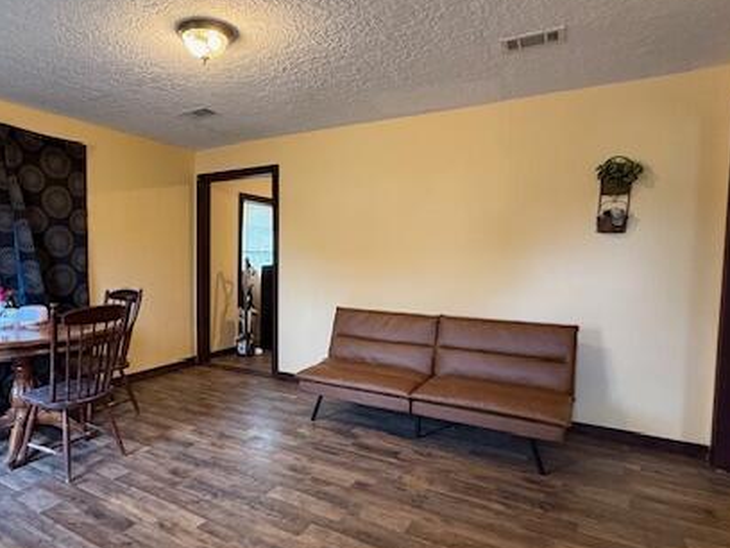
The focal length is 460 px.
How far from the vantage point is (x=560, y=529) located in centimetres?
230

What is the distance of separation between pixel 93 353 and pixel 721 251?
3895 millimetres

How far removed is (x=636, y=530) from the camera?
235 centimetres

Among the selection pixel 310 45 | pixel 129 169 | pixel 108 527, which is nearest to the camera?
pixel 108 527

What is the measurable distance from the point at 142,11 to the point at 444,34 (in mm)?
1531

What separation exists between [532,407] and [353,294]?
74.2 inches

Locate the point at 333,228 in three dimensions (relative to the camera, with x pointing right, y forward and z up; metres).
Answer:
(-0.33, 4.33, 0.42)

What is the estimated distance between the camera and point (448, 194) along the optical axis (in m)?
3.87

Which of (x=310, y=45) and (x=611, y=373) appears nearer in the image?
(x=310, y=45)

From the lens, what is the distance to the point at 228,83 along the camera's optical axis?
3070 mm

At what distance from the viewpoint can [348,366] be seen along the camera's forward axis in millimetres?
3587

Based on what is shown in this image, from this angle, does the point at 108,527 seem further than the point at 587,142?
No

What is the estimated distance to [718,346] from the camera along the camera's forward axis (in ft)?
10.3

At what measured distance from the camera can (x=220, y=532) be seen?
2.02 metres

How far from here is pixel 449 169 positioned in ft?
12.7

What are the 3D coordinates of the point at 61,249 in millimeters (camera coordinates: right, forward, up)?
(-2544, 3527, 203)

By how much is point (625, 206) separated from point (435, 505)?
90.6 inches

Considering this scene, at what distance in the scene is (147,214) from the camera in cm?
441

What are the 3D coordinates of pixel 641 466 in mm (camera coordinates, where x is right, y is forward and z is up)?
(1645, 3075, -1181)

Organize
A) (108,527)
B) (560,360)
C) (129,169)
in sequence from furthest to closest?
(129,169) > (560,360) > (108,527)

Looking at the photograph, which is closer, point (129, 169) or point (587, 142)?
point (587, 142)

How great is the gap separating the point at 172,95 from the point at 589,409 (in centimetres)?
374

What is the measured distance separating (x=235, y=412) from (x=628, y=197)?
3.21 meters
